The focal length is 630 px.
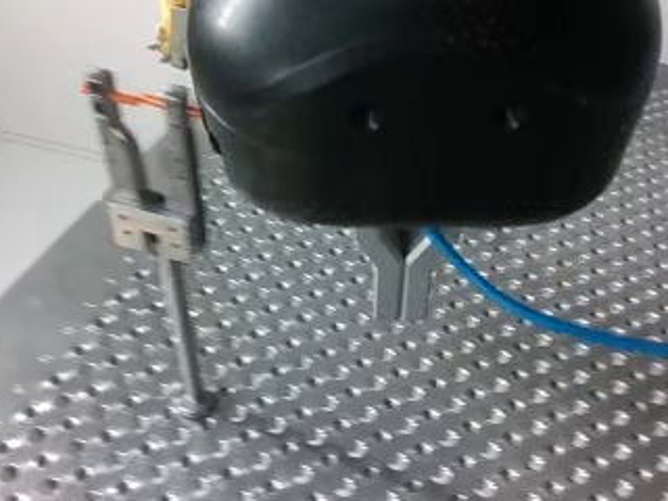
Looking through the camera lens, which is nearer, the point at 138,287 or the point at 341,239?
the point at 138,287

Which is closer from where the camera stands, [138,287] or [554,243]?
[138,287]

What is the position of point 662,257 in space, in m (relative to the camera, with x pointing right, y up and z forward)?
(0.216, -0.005, 0.413)

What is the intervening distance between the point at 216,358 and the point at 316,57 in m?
0.272

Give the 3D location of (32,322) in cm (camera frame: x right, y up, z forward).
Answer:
(-16.2, -3.9, 34.6)

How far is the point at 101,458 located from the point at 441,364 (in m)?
0.173

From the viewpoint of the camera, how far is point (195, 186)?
0.220m

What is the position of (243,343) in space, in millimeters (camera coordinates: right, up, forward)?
(-49, -50, 342)

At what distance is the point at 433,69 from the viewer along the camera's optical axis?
8.0 centimetres

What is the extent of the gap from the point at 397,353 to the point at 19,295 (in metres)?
0.213

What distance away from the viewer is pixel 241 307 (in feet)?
1.186

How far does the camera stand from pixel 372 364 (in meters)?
0.335

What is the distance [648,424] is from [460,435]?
0.097 meters

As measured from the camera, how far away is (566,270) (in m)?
0.399

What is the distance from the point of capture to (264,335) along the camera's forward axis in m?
0.347

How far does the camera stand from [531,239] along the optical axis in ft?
1.390

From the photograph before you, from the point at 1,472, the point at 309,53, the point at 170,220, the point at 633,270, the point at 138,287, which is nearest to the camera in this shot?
the point at 309,53

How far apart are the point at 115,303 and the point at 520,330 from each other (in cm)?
22.9

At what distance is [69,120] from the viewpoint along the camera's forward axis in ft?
5.183

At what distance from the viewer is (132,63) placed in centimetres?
141.6

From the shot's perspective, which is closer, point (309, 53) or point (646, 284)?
point (309, 53)

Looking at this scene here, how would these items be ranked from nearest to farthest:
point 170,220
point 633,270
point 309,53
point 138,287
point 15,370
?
1. point 309,53
2. point 170,220
3. point 15,370
4. point 138,287
5. point 633,270

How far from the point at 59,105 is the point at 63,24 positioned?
226 millimetres
